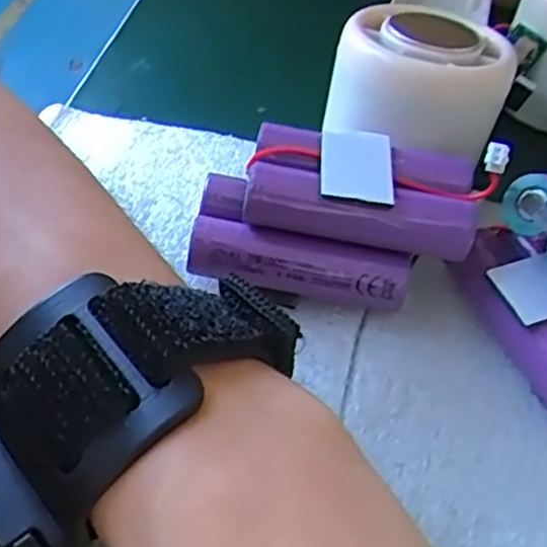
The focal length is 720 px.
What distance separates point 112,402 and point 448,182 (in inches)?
5.45

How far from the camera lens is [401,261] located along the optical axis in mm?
214

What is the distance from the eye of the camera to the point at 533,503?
193 millimetres

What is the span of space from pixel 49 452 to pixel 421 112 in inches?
6.23

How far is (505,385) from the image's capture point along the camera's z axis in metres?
0.214

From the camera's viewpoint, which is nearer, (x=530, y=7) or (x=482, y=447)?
(x=482, y=447)

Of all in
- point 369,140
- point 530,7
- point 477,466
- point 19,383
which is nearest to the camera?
point 19,383

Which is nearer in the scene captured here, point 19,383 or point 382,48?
point 19,383

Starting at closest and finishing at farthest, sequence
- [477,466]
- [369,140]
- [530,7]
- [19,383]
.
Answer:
[19,383] → [477,466] → [369,140] → [530,7]

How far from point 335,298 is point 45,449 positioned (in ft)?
0.365

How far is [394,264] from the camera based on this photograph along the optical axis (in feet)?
0.697

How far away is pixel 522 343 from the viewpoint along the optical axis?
0.708 ft

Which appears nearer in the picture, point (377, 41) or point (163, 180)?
point (377, 41)

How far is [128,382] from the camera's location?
0.404 ft

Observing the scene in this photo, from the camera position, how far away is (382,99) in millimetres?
229

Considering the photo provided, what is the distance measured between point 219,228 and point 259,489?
0.365 ft

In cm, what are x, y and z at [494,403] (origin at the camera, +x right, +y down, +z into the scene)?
(6.4, 3.7, 21.1)

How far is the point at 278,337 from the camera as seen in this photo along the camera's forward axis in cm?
14.6

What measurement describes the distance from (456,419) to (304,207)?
74 millimetres

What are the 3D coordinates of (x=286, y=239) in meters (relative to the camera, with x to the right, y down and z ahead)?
(0.004, -0.010, 0.212)

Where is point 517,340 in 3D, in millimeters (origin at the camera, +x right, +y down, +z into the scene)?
(72, 20, 217)

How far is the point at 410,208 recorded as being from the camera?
208mm
